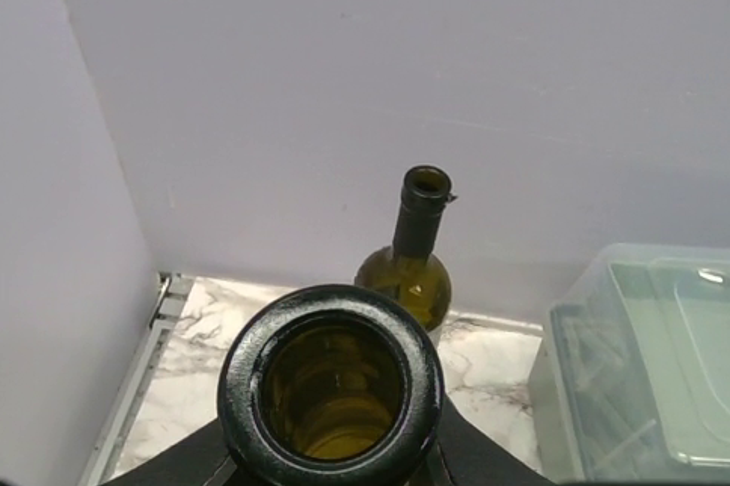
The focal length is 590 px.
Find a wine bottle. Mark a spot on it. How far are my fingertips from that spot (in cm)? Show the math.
Where the fingertips would meet: pixel (349, 382), depth ≈ 14.9 cm
Wine bottle: pixel (329, 391), depth ≈ 11.1 cm
Forward = object depth - fingertip depth = 11.1 - 14.9 = -3.8 cm
Right of the fingertips ≈ -0.2 cm
Down from the fingertips ≈ -0.3 cm
Distance = √(forward² + right² + down²) = √((-3.8)² + (-0.2)² + (-0.3)²) = 3.8 cm
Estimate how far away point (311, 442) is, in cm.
12.1
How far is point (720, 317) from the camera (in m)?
0.42
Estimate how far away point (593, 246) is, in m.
0.57
